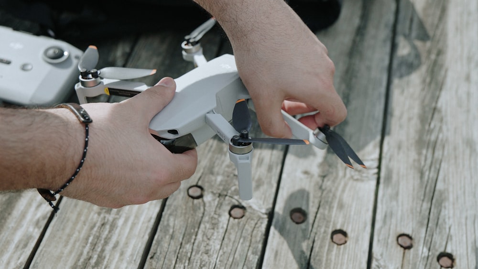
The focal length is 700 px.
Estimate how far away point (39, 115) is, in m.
0.455
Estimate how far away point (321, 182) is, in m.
0.579
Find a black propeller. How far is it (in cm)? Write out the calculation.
Location: (246, 124)
Edges: (232, 117), (307, 144)
Size in the image = √((307 − 232)² + (144 − 117)²) = 80 px
Actual size ≈ 5.4 cm
Distance = focal length × actual size / size in the image = 700 × 5.4 / 80 = 47.3 cm
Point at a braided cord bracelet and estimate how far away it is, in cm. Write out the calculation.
Location: (86, 122)
Edges: (53, 210), (83, 108)
Size in the image = √((83 − 53)² + (210 − 108)²) = 106 px
Actual size ≈ 7.0 cm
Distance = focal length × actual size / size in the image = 700 × 7.0 / 106 = 46.2 cm
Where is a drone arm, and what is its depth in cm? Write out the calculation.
Location: (235, 153)
Edges: (217, 113), (251, 198)
Size in the image = √((251 − 217)² + (198 − 113)²) = 92 px
Actual size ≈ 6.3 cm
Distance = focal length × actual size / size in the image = 700 × 6.3 / 92 = 47.9 cm
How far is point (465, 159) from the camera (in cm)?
59.1
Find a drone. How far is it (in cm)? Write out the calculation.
Location: (206, 109)
Edges: (79, 63), (363, 166)
Size in the image = √((363 − 79)² + (166 − 63)²) = 302 px
Actual size ≈ 22.3 cm
Distance = focal length × actual size / size in the image = 700 × 22.3 / 302 = 51.7 cm
